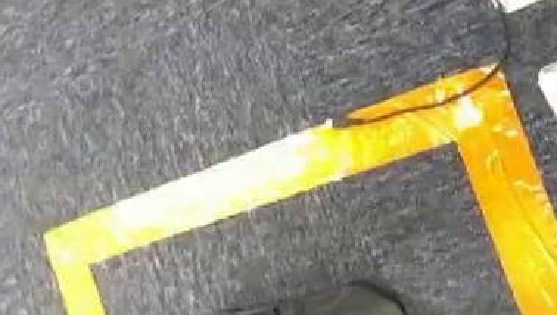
Between the surface at 215,177 and the surface at 537,146, the one more in the foreground is the surface at 537,146.
Between the surface at 556,223 and the surface at 96,46, the one more in the foreground is the surface at 556,223.
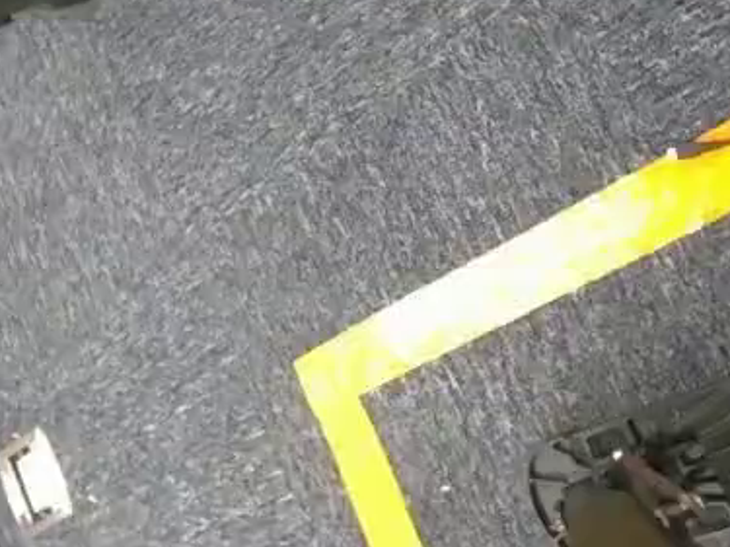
Between the surface at 178,189 and the surface at 602,300, the one more in the foreground is the surface at 602,300.
Between the surface at 594,12 and the surface at 65,333, the one more in the foreground is the surface at 594,12.
